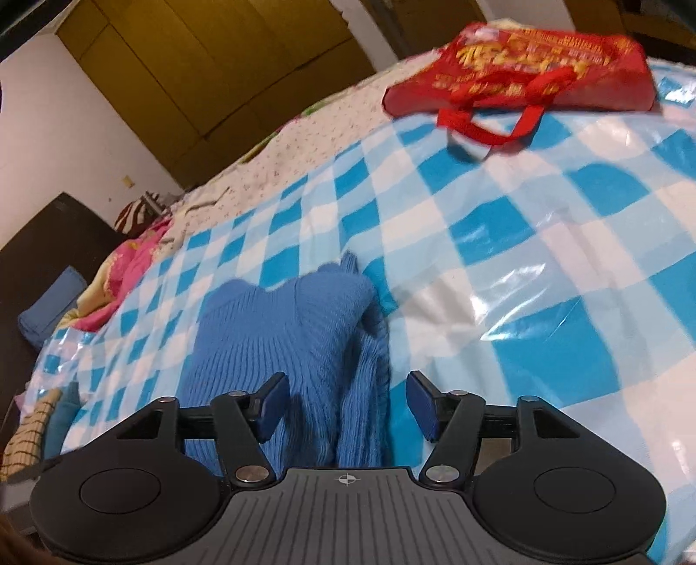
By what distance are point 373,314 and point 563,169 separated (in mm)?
197

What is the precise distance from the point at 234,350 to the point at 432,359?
0.468 ft

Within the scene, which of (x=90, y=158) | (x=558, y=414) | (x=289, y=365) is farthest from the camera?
(x=90, y=158)

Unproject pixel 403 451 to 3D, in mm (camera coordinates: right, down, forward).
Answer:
(30, 84, 163)

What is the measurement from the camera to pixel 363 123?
58.3 cm

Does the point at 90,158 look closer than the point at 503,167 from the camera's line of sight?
No

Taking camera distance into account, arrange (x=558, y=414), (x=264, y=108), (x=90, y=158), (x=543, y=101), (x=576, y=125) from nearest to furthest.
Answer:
(x=558, y=414)
(x=576, y=125)
(x=543, y=101)
(x=90, y=158)
(x=264, y=108)

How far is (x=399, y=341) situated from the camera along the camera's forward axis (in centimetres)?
20.9

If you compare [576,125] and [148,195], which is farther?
[148,195]

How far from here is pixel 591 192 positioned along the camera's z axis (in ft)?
0.595

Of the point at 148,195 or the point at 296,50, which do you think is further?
the point at 296,50

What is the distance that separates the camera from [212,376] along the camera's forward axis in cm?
21.8

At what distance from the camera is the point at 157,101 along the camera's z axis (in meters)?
1.734

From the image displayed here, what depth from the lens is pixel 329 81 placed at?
5.947ft

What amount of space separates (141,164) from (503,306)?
100.93 inches

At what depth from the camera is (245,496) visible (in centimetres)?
5.0

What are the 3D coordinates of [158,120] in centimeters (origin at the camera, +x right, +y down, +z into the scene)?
(-140.7, -133.5, 184.2)

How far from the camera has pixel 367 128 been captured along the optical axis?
0.552 meters

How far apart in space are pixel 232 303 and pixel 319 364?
15.3cm

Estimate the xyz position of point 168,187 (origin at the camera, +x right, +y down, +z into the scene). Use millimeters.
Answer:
(-1390, -877, 2136)

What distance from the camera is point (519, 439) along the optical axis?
6.6 cm

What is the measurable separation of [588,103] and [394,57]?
2.595 m

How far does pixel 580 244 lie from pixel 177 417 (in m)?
0.222
